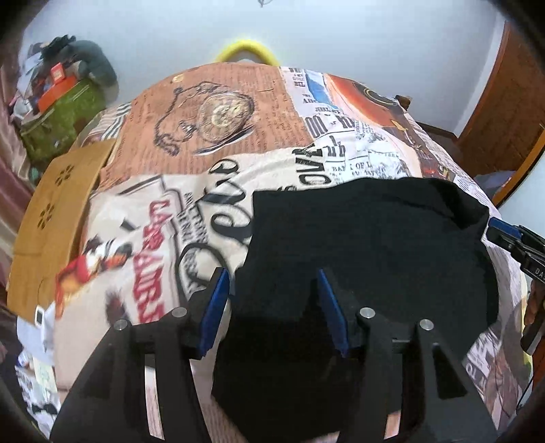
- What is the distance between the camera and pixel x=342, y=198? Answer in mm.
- I'd say 186 millimeters.
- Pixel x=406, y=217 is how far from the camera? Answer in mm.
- 173 millimeters or so.
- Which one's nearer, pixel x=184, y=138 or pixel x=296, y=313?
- Pixel x=296, y=313.
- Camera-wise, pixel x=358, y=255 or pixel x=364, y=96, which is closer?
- Pixel x=358, y=255.
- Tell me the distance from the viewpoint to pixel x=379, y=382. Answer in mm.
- Maybe 41 millimeters.
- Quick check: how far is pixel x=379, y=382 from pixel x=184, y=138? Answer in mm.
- That's roughly 448 millimeters.
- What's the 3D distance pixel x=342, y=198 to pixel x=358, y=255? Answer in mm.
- Best guess: 59 millimeters.
